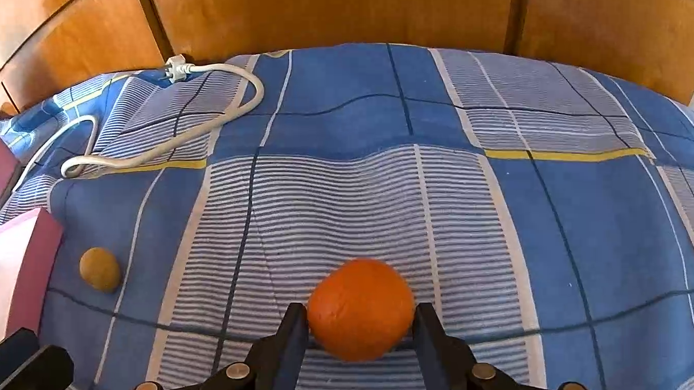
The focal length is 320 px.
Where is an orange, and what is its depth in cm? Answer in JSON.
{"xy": [360, 308], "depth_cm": 9.7}
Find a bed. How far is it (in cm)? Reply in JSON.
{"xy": [597, 228], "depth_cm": 14.0}
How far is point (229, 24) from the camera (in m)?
0.257
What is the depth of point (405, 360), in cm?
11.6
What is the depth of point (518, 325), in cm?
11.7
